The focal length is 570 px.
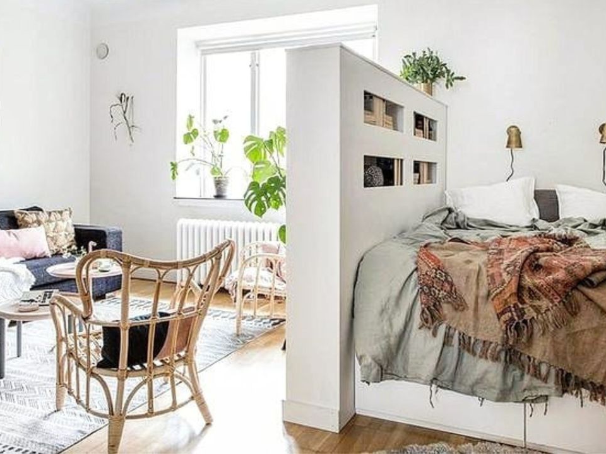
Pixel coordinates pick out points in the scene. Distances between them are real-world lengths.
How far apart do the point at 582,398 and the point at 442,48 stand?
318 centimetres

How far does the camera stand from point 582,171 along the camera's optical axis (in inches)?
164

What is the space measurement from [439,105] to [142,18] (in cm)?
322

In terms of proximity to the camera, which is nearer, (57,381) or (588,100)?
(57,381)

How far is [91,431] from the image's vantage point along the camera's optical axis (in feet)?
7.62

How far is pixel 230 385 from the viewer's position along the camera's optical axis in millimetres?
2896

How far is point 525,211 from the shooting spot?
3.82m

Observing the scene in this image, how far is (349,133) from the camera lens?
2.37 metres

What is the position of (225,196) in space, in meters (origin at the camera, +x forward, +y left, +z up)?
(5.50, 0.75, 0.30)

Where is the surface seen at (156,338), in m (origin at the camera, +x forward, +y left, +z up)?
(2.26, 0.58, -0.44)

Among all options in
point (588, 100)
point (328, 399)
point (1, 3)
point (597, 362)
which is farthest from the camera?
point (1, 3)

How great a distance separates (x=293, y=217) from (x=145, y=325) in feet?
2.44

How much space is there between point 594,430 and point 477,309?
0.59 meters

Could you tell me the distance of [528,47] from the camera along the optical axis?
4266 millimetres

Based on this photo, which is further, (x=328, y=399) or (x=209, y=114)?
(x=209, y=114)

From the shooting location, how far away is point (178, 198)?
5614 mm

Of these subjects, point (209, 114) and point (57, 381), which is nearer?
point (57, 381)

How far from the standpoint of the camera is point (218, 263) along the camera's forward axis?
7.54 feet

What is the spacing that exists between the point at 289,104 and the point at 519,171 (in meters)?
2.59

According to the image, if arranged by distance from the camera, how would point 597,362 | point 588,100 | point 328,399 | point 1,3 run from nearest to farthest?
1. point 597,362
2. point 328,399
3. point 588,100
4. point 1,3

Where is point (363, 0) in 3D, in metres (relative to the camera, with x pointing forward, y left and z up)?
(4.73, -0.51, 1.88)

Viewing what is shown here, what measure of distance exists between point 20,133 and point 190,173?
1.59m

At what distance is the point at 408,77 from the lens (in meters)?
4.43
